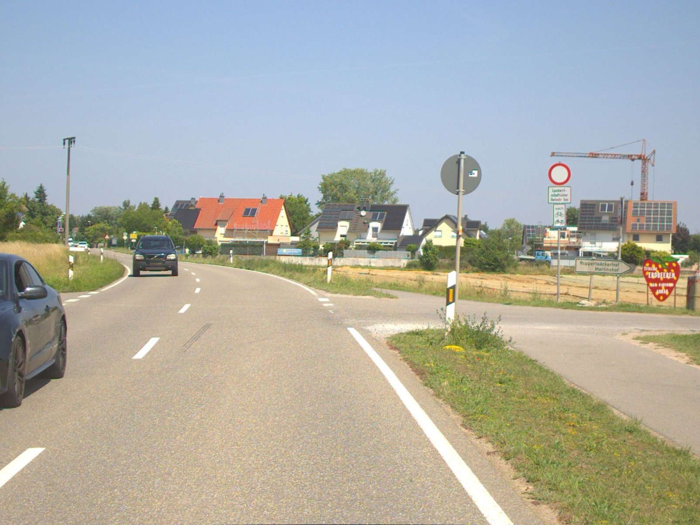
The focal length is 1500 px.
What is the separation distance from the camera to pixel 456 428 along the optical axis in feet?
39.4

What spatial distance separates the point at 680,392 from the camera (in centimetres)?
1767

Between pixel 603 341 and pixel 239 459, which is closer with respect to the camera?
pixel 239 459

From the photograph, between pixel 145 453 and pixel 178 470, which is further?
pixel 145 453

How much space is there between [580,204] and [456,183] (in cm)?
1654

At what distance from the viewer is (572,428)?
12.7 meters

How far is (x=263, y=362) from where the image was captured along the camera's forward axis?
1817 centimetres

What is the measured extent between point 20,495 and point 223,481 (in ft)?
4.18

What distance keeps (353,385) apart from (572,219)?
23358mm

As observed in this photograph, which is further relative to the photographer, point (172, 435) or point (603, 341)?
point (603, 341)

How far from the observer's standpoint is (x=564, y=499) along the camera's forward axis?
869 cm

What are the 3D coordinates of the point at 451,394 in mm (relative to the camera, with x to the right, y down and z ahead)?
(986, 1273, 14560)

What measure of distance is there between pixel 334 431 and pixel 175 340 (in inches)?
403

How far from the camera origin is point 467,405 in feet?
44.4

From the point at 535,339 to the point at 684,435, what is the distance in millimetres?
11099

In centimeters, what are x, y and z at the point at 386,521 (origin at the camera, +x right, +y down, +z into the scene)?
(20, 141, 822)

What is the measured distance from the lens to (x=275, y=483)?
9388 millimetres

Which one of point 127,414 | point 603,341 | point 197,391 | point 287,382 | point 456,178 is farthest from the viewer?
point 603,341

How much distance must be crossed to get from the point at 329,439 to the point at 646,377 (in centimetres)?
891

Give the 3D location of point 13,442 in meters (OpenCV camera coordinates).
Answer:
(-2.49, 1.32, 11.05)

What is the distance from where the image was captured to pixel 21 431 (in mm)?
11768

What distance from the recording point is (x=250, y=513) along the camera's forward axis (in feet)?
27.2

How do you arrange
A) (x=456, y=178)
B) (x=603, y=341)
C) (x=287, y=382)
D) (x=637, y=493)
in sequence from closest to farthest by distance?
1. (x=637, y=493)
2. (x=287, y=382)
3. (x=456, y=178)
4. (x=603, y=341)
